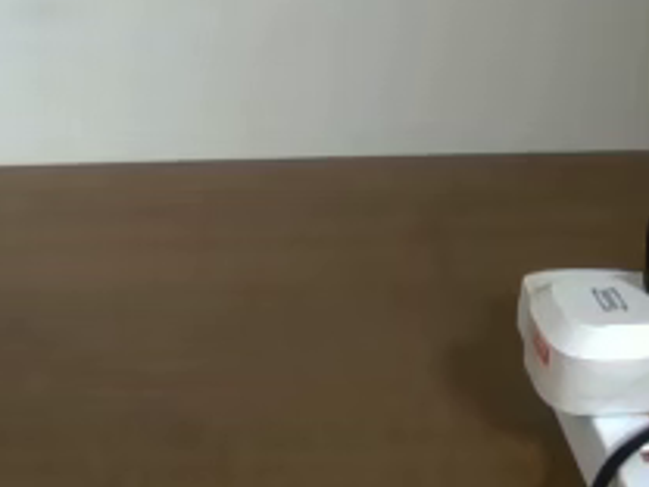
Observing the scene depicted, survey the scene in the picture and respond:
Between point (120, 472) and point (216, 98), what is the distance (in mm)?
297

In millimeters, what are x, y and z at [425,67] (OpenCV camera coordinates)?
(57, -103, 615)

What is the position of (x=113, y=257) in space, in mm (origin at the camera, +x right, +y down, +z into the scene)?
(-109, 7, 514)

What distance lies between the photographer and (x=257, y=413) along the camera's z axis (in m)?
0.403

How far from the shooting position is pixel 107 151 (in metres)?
0.617

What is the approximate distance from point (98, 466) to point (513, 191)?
0.317 meters

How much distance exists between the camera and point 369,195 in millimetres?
589

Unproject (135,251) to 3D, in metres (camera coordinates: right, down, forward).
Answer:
(-0.099, 0.004, 0.522)

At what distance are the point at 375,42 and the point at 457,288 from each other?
0.585 feet

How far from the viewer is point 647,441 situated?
35.3 cm

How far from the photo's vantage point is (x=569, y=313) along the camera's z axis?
0.369 meters

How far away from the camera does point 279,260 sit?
1.695 feet

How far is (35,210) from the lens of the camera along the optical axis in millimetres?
560

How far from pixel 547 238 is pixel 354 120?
0.144m

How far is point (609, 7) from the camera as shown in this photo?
2.010ft

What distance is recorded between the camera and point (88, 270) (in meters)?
0.503

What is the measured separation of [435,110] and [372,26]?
0.216 ft
